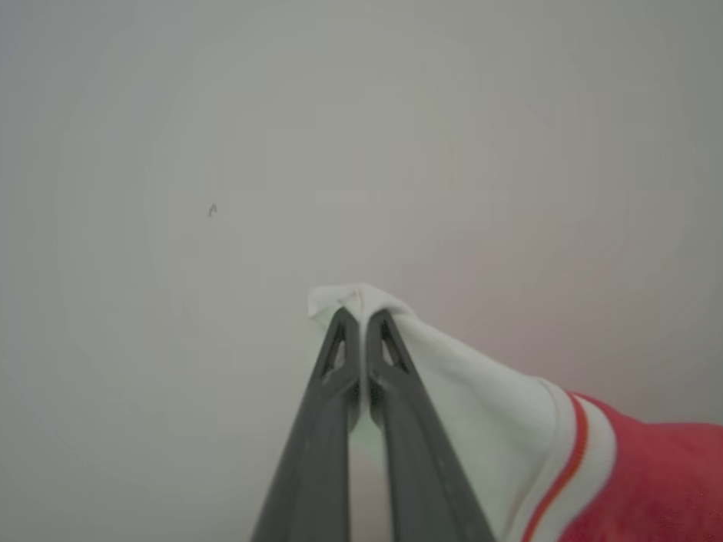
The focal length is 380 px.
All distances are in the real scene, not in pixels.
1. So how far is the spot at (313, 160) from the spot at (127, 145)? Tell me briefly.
0.113 m
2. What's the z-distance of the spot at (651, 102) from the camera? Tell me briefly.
Maybe 0.215 m.
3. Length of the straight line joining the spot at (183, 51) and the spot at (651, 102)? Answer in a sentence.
They're about 0.282 m apart.
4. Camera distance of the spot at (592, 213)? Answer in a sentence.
The camera is 0.236 m from the spot at (592, 213).
